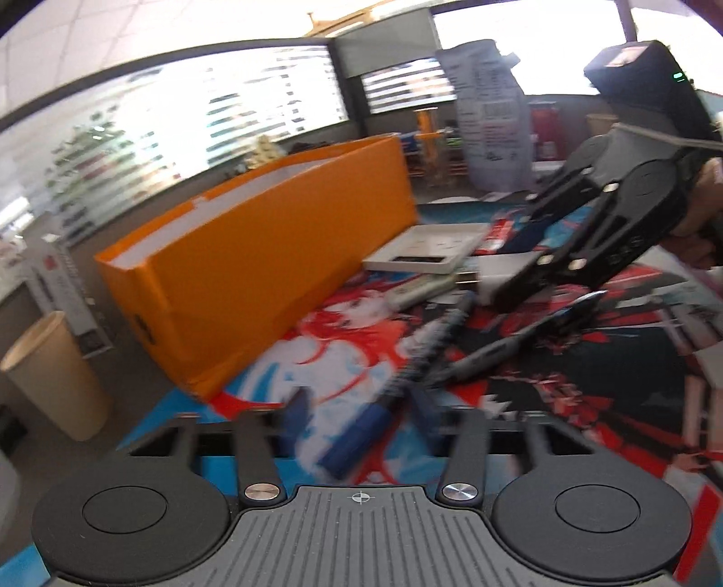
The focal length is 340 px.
Query: Compare point (457, 102) with point (603, 173): which one is closer to the camera?
A: point (603, 173)
B: point (457, 102)
Result: A: point (603, 173)
Query: How far does point (545, 300) lie from the point of view of this shot?
A: 0.206 m
B: 0.097 m
Result: A: 0.206 m
Query: Could you estimate how far point (394, 463) is from the camera?
A: 0.244 m
B: 0.419 m
C: 0.717 m
D: 0.142 m
Result: D: 0.142 m
Query: For my depth test, please say which of point (324, 245) and point (606, 403) is the farther object.
A: point (324, 245)
B: point (606, 403)
Result: A: point (324, 245)
